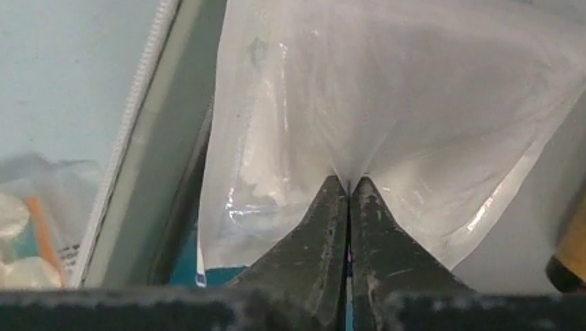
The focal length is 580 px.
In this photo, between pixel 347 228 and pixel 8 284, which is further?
pixel 8 284

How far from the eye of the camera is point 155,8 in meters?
0.241

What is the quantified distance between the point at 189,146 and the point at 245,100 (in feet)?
0.332

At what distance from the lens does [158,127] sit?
173mm

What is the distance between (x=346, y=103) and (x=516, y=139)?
0.153ft

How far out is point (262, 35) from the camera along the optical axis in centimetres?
12.5

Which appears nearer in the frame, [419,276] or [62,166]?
[419,276]

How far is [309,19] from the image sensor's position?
12.1 cm

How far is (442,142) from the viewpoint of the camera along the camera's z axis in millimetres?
138

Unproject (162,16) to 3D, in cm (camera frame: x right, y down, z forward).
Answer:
(-3.4, -3.9, 15.4)

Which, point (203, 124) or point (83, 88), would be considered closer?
point (203, 124)

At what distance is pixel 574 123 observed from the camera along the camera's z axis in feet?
0.724

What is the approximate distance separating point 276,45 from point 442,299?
0.097 metres

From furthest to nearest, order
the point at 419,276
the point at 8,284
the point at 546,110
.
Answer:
the point at 8,284 > the point at 546,110 > the point at 419,276

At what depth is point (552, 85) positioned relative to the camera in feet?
0.432

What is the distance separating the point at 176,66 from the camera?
163 mm

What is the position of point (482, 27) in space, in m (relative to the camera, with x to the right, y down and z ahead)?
(0.042, -0.030, 0.123)

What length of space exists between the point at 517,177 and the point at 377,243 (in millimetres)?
69

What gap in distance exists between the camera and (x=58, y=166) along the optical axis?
0.871ft

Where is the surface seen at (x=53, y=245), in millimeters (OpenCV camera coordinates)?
(-105, 35, 270)

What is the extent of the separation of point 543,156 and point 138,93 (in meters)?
0.158

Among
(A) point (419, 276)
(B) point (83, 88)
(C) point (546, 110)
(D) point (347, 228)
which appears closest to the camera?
(A) point (419, 276)

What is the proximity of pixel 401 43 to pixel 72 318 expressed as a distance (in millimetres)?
99
